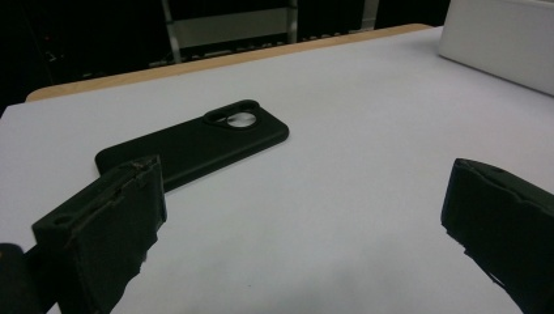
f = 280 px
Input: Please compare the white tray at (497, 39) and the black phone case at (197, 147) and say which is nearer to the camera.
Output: The black phone case.
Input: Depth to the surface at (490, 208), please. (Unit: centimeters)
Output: 7.1 cm.
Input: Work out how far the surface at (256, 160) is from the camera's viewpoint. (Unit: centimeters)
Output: 24.8 cm.
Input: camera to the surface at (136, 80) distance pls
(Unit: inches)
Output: 16.4 in.
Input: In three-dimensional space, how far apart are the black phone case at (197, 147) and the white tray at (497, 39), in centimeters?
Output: 40.5 cm.
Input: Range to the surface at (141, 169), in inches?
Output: 3.1 in.
